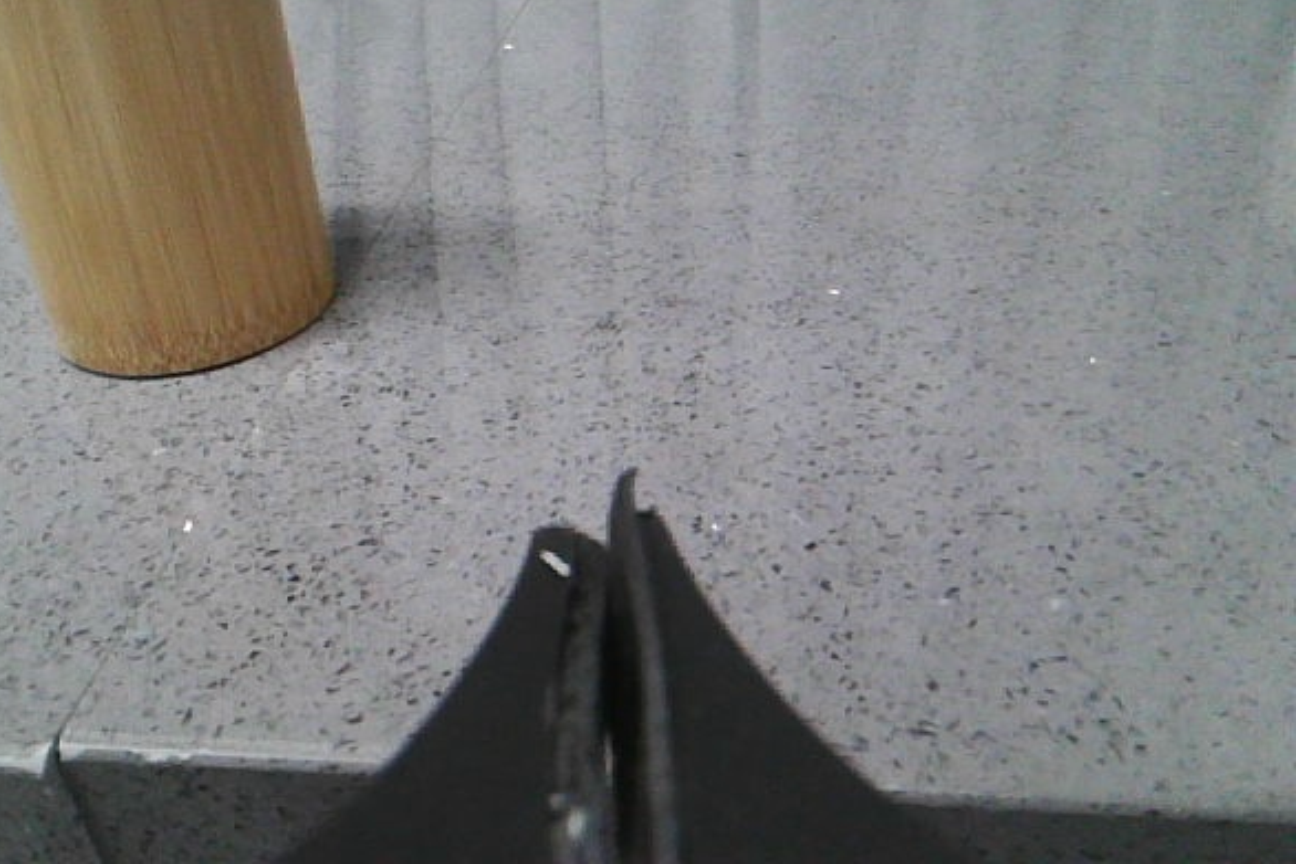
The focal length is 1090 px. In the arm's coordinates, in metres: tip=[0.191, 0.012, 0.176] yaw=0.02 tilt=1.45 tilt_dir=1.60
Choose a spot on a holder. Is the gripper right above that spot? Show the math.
Holder: at (120, 98)
Where the gripper would land: below the picture
Offset right in the picture ≈ -0.113 m
Offset up in the picture ≈ 0.166 m
Picture right, in the arm's axes = (cos(yaw), sin(yaw)) = (cos(0.02), sin(0.02)) = (1.000, 0.020)
Picture up, in the arm's axes = (-sin(yaw), cos(yaw)) = (-0.020, 1.000)
Move = offset right × picture right + offset up × picture up = -0.113 × (1.000, 0.020) + 0.166 × (-0.020, 1.000) = (-0.116, 0.164) m
Target = tip + move = (0.191, 0.012) + (-0.116, 0.164) = (0.075, 0.176) m
Length of the move = √((-0.116)² + 0.164²) = 0.201 m
Lined up (within 0.02 m)? 0.201 ≥ 0.02, so no
